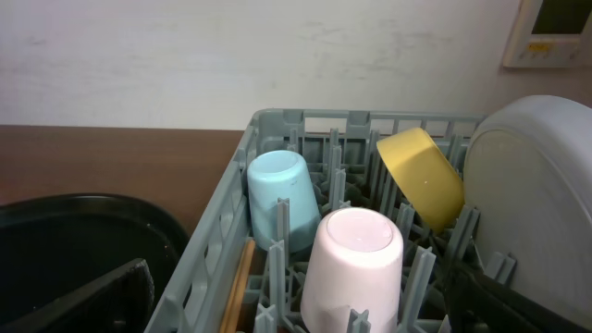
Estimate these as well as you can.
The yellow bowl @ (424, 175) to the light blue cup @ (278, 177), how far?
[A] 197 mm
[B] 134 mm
B
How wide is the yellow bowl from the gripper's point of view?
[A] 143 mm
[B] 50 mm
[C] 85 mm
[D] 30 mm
B
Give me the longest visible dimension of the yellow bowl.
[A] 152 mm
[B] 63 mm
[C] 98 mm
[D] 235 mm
C
